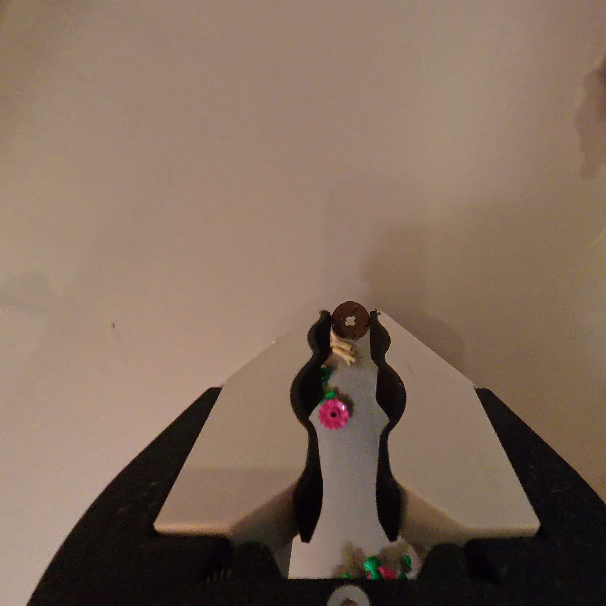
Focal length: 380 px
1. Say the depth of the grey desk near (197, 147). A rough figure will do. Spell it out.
Eight inches
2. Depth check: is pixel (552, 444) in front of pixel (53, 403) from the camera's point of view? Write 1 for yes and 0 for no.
1
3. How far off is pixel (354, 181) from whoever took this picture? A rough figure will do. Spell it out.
Seven inches
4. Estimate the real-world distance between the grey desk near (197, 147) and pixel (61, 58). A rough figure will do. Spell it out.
Three inches
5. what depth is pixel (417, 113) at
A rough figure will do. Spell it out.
Seven inches
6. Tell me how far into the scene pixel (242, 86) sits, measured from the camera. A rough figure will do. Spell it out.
Eight inches
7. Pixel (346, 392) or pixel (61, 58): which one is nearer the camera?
Pixel (346, 392)
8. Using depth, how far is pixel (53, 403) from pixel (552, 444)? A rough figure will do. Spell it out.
Ten inches
